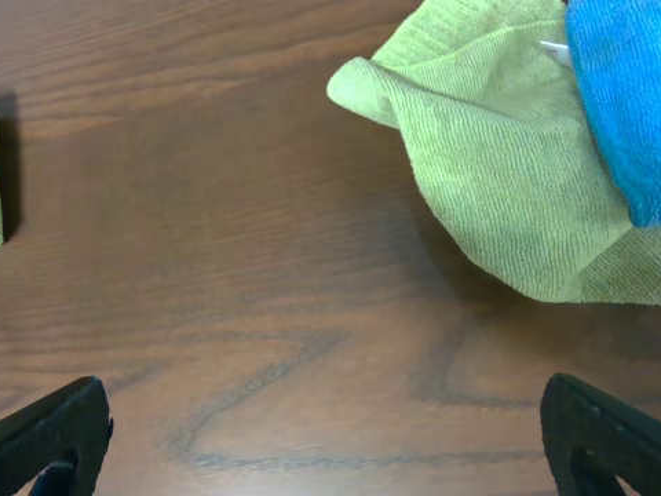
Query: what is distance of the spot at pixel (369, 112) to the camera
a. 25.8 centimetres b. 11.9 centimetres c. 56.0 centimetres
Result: a. 25.8 centimetres
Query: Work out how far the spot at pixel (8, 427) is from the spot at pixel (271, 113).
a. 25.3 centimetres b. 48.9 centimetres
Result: a. 25.3 centimetres
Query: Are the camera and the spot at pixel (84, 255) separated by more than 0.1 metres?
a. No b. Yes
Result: b. Yes
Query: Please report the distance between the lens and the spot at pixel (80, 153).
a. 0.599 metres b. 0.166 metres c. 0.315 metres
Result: c. 0.315 metres
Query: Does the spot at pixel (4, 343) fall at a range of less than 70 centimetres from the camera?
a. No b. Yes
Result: b. Yes
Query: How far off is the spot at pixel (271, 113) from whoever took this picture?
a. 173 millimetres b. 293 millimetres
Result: b. 293 millimetres
